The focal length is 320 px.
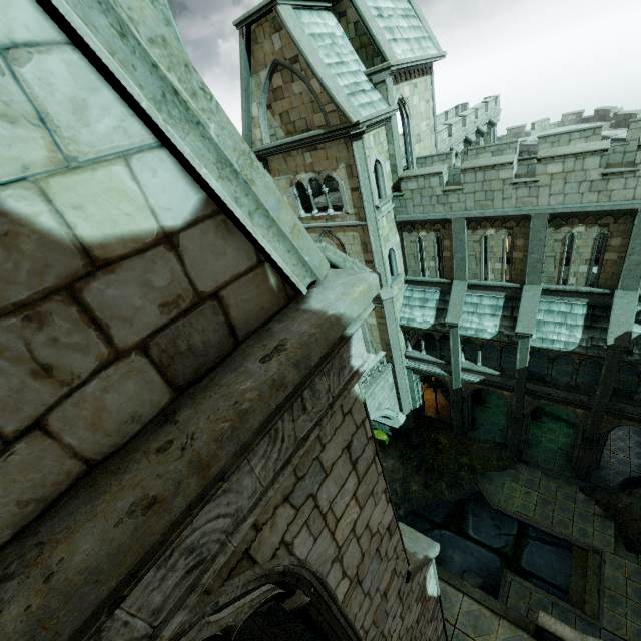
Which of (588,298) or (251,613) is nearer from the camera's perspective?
(251,613)

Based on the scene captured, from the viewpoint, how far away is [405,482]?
20172mm

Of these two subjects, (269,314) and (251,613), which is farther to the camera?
(251,613)

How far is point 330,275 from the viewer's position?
229 centimetres

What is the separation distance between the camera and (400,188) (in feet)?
53.0

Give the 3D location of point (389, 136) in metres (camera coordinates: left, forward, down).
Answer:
(-3.22, 15.06, -8.64)

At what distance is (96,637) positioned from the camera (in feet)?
3.93

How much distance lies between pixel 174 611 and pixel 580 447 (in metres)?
20.8

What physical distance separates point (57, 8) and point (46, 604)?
178 cm

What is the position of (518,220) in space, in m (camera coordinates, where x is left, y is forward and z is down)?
(-8.52, 13.81, -4.29)

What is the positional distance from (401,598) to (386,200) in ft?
48.5

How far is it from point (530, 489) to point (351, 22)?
24770 mm

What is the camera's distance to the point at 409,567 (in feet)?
17.0

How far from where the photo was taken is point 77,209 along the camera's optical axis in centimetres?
115

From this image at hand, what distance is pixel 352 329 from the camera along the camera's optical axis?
2139mm

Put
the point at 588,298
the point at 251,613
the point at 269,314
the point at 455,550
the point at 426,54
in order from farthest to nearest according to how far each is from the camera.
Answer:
the point at 455,550 > the point at 426,54 > the point at 588,298 > the point at 251,613 > the point at 269,314

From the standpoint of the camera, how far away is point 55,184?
1091mm

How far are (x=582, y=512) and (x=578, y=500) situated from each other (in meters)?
0.59

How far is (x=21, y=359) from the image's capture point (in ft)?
3.57

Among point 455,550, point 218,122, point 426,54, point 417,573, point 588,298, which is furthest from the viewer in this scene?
point 455,550

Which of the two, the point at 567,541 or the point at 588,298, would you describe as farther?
the point at 567,541

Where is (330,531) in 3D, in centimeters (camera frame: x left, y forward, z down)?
(-9, 300, 197)

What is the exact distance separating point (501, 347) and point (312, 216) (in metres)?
11.9
